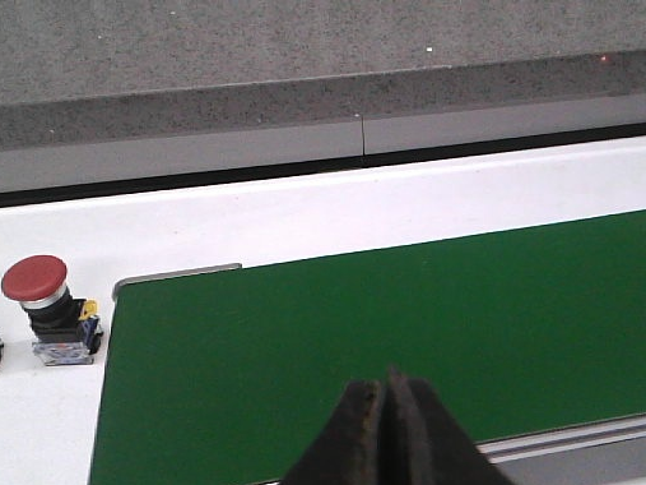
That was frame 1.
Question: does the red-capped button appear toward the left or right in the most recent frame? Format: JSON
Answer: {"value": "left"}

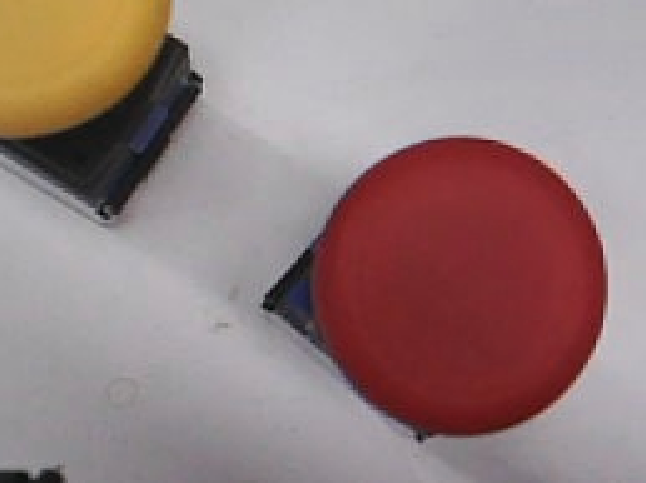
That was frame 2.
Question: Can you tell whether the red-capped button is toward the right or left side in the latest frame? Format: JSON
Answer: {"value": "right"}

